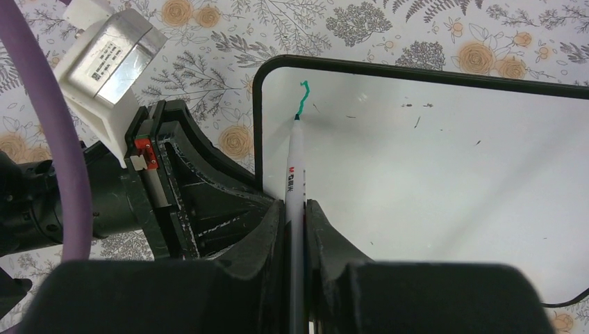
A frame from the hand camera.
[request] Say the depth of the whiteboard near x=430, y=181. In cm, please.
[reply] 20.9 centimeters
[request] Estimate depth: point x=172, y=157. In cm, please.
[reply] 17.5 centimeters
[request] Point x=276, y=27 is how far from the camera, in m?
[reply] 0.357 meters
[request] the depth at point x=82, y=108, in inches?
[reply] 5.7 inches
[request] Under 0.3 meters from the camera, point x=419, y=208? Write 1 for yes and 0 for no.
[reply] 1
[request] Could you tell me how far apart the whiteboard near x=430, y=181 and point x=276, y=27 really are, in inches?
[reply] 10.2 inches
